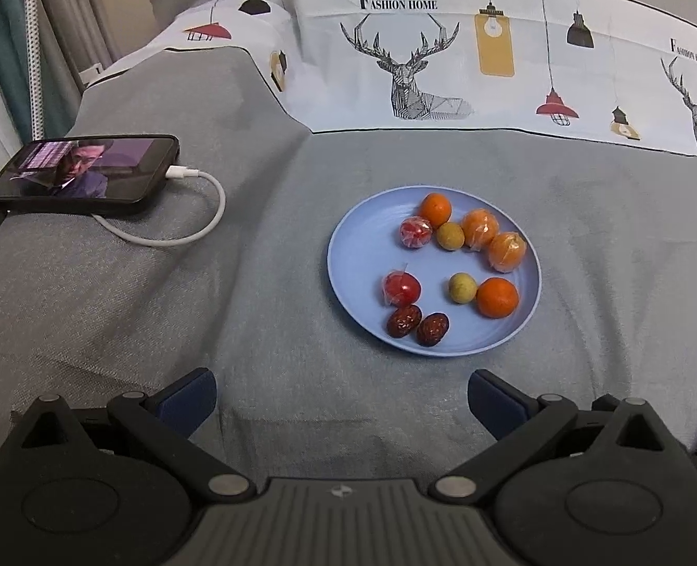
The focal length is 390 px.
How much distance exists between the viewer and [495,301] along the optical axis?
31.2 centimetres

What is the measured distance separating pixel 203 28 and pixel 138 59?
0.104 meters

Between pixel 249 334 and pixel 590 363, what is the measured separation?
11.75 inches

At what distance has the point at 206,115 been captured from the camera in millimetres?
305

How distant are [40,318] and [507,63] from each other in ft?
2.186

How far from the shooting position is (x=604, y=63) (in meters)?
0.486

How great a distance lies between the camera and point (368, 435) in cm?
26.6

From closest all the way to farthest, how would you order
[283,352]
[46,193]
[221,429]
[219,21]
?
[46,193] → [221,429] → [283,352] → [219,21]

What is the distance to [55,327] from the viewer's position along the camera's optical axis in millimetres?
160

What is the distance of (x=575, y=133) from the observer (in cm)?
49.8

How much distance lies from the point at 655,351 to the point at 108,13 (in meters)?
1.199

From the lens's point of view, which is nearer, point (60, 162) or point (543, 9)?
point (60, 162)

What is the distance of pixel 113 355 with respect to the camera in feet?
0.577

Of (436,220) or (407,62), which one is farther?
(407,62)

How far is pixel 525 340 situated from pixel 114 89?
18.95 inches

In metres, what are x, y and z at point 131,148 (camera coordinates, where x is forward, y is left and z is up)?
(0.235, 0.156, 0.096)

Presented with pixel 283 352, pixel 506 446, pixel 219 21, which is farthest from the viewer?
pixel 219 21

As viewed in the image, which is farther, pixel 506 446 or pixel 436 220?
pixel 436 220

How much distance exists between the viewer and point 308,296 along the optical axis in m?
0.340

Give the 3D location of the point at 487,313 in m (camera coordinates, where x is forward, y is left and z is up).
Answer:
(0.319, -0.120, -0.027)

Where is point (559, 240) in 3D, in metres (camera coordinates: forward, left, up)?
(0.378, -0.232, 0.046)

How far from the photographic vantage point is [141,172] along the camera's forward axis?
221 millimetres

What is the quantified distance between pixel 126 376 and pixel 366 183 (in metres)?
0.342
